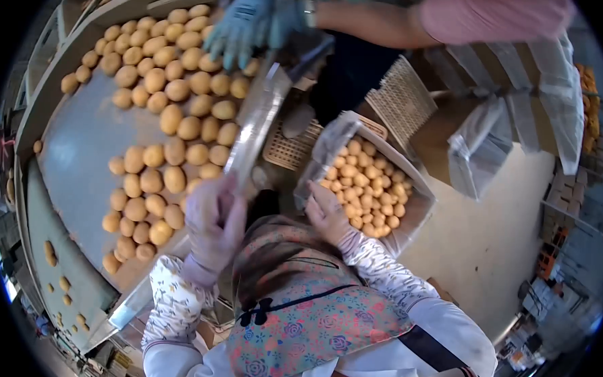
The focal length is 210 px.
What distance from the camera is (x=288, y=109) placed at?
2.929 feet

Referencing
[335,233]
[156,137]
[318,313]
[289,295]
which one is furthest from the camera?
[335,233]

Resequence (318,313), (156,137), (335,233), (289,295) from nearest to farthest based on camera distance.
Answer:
(318,313), (289,295), (156,137), (335,233)

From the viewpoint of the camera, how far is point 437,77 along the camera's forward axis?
95.8 centimetres

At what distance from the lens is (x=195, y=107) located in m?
0.33

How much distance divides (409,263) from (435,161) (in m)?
1.08

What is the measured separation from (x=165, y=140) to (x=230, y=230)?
0.22m

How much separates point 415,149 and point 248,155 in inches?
40.55

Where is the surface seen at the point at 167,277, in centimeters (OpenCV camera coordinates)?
(-19.6, 12.9, 23.8)

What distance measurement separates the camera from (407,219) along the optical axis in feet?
2.51

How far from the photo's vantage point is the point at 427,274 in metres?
1.81

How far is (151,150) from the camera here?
0.976 feet

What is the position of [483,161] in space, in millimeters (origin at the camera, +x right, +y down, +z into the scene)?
(900, -133, 734)

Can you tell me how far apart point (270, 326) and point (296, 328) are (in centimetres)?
3.5

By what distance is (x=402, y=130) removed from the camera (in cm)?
98.7

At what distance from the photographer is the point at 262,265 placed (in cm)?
49.9

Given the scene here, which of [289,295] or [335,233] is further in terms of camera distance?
[335,233]

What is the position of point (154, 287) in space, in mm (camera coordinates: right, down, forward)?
(-259, 174, 268)

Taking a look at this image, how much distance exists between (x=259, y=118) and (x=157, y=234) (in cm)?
29.7

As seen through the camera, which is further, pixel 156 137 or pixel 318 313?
pixel 156 137

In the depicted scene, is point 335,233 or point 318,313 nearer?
point 318,313

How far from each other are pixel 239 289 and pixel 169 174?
0.30 metres

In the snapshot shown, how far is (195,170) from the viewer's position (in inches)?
14.26
